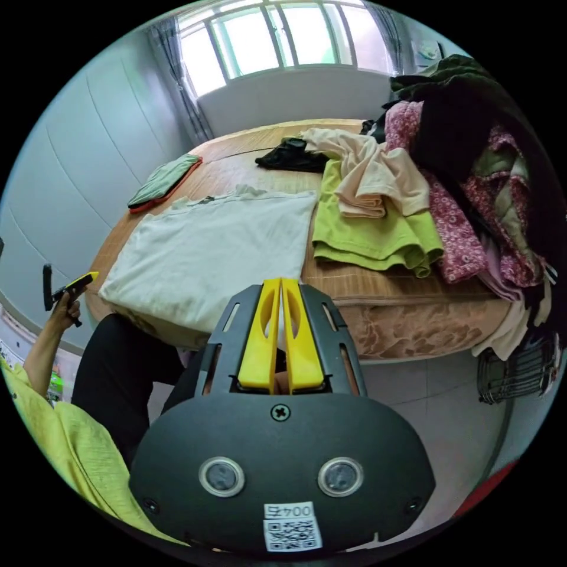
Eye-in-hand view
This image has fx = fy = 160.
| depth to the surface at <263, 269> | 240 mm. |
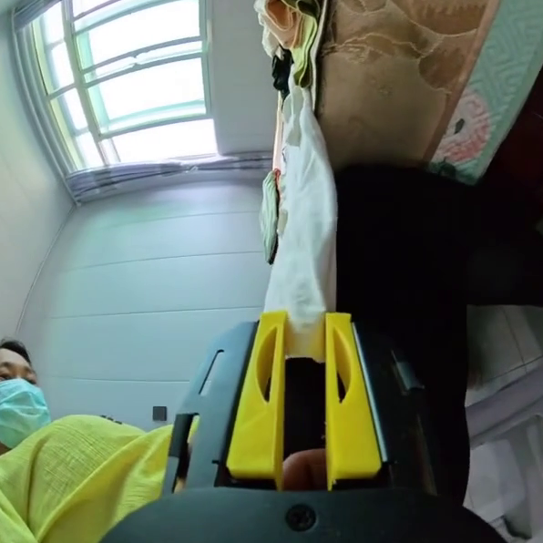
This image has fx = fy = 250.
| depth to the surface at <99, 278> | 1960 mm. |
